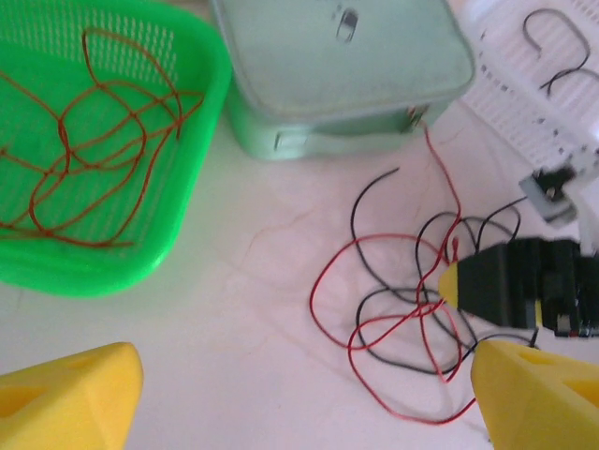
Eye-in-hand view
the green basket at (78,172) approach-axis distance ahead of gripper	28 cm.
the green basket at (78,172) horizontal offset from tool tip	Left 23 cm.
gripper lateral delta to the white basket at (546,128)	Right 26 cm.
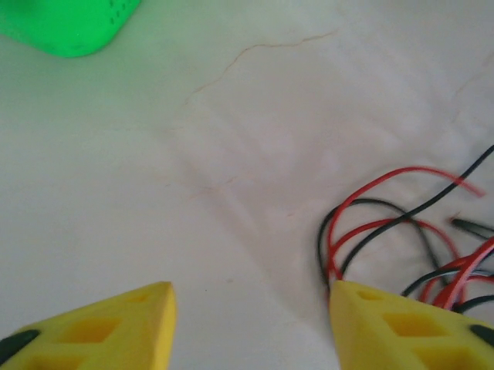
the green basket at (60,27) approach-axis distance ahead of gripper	13 cm.
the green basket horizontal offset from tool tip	Left 11 cm.
